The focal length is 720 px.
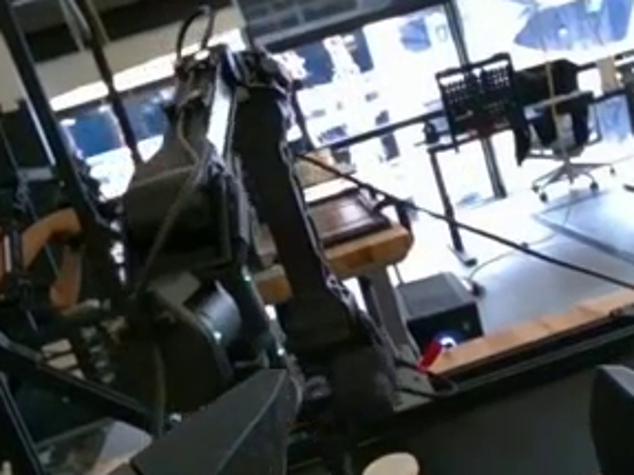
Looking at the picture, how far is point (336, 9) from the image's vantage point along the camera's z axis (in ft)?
13.239

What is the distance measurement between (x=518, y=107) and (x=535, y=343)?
315.5 centimetres

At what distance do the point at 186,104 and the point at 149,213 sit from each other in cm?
10.9

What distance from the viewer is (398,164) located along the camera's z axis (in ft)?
13.348

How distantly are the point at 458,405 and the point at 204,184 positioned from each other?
1.428 ft

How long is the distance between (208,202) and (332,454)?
371mm

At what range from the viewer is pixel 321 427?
75.3 centimetres

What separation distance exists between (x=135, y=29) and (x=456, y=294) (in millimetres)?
2568

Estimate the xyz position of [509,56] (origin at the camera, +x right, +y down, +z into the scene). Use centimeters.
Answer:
(101.6, -94.9, 380.5)

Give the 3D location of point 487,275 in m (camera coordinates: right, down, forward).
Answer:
(0.847, 0.187, 3.534)

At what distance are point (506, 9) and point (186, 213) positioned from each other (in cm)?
391.7

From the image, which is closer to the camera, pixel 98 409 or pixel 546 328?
pixel 98 409

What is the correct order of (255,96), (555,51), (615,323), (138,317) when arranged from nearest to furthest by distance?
(138,317), (255,96), (615,323), (555,51)

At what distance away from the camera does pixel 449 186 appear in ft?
13.288

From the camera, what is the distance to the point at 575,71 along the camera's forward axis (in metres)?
3.791

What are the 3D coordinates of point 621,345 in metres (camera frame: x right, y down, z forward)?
(0.339, 0.120, 0.770)

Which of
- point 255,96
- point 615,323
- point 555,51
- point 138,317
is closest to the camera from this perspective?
point 138,317

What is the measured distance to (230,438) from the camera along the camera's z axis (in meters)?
0.082

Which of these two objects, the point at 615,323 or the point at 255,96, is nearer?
the point at 255,96

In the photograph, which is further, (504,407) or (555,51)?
(555,51)

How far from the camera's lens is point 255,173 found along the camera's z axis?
2.322 feet

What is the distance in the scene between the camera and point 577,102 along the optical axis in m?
3.756

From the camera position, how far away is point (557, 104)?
12.330ft
